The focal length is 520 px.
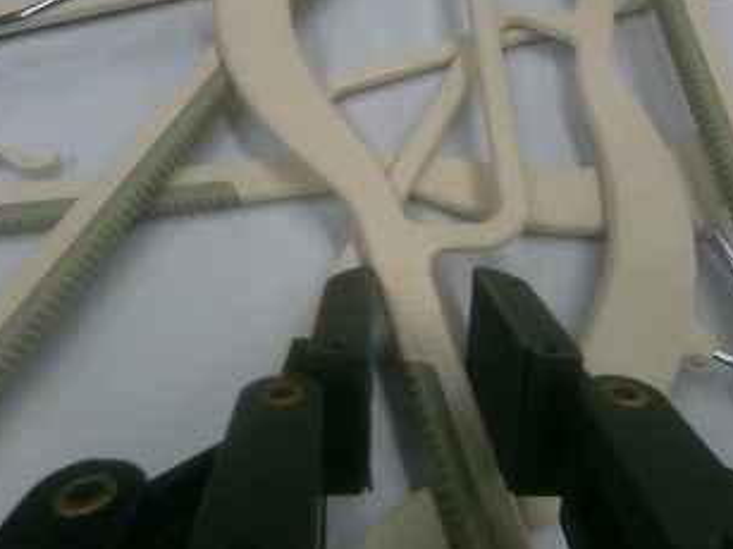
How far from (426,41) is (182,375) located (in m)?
0.110

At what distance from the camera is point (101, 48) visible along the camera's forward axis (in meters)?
0.143

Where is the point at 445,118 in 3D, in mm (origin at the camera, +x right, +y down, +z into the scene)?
(20, -40, 133)

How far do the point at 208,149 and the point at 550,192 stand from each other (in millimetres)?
85

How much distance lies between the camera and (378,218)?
9.5cm

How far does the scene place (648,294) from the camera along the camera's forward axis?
115 mm

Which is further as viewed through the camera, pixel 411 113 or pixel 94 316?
pixel 411 113

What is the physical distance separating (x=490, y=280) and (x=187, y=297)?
66mm

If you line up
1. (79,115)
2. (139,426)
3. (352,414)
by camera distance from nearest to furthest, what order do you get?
(352,414) → (139,426) → (79,115)

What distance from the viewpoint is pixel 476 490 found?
7.7 cm

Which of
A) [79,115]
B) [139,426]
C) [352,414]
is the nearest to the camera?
[352,414]

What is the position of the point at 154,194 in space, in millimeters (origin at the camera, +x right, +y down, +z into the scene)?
(-49, -19, 121)

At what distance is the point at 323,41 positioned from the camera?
5.73 inches

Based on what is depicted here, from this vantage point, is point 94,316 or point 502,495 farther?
point 94,316

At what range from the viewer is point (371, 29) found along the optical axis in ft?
0.485

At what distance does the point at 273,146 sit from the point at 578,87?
0.083 meters

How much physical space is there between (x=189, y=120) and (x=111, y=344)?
5.5 cm

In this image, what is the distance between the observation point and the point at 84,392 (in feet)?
0.349

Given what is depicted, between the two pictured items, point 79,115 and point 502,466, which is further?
point 79,115

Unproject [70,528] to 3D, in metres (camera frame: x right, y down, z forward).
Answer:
(-0.029, 0.025, 0.051)

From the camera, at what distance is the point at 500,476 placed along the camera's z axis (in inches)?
3.07

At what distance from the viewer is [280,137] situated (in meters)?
0.118

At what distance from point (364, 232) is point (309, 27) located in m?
0.084
